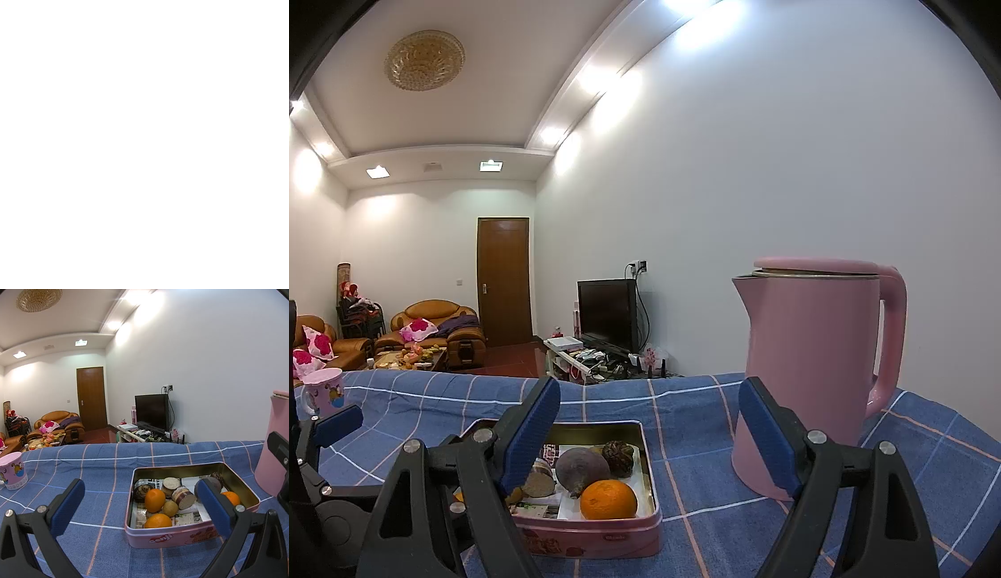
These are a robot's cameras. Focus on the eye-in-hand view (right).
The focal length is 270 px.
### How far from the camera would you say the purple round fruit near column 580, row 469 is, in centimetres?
Somewhere near 20.2 centimetres.

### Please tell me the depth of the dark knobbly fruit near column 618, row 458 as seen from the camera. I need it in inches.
Depth: 9.4 inches.

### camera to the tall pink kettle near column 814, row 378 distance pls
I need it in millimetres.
About 168 millimetres.

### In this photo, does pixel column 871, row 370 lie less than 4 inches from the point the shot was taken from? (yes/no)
No

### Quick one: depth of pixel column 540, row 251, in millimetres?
3809 millimetres, roughly.

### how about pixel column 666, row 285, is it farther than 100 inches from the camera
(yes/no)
No

